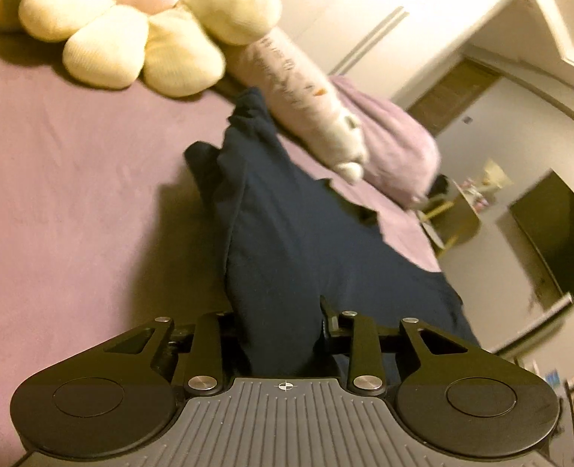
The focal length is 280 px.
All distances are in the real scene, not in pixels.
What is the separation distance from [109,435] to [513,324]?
2.172m

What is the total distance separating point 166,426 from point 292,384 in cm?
3.2

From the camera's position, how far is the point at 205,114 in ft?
1.474

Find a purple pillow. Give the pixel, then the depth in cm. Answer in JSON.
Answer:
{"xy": [392, 144], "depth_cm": 76.3}

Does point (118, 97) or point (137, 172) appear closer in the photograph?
point (137, 172)

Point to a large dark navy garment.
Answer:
(284, 241)

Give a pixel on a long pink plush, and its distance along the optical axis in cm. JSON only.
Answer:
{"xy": [303, 99], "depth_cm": 53.7}

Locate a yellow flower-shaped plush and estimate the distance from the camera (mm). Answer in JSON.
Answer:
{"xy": [142, 42], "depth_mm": 332}

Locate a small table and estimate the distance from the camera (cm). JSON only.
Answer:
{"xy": [456, 215], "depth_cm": 215.2}

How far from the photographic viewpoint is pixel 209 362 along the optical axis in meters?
0.069

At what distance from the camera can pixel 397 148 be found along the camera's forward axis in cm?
76.9

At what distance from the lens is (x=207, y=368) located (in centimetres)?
6.6

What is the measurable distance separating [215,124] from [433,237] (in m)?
2.077

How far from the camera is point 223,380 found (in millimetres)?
63

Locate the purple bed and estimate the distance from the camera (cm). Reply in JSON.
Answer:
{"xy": [78, 196], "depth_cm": 21.0}

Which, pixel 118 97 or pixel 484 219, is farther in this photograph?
pixel 484 219

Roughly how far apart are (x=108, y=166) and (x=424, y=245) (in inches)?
33.59

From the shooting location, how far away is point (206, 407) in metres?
0.052

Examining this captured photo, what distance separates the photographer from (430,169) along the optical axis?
2.731 ft

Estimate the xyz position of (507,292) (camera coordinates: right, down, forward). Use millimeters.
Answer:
(1594, 423, 1522)

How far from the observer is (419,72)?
1725mm

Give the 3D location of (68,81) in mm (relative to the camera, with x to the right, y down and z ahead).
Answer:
(-313, -218, 263)

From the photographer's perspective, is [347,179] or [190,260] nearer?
[190,260]
